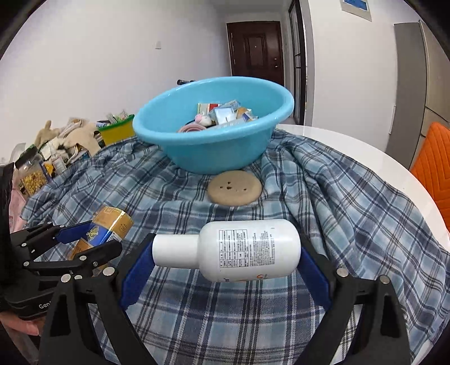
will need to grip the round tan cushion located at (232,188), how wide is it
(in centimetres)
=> 8.1 centimetres
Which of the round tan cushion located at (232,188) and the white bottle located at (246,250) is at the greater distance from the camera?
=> the round tan cushion
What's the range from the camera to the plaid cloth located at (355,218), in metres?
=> 0.194 metres
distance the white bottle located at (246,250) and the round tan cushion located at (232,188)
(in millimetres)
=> 173 millimetres
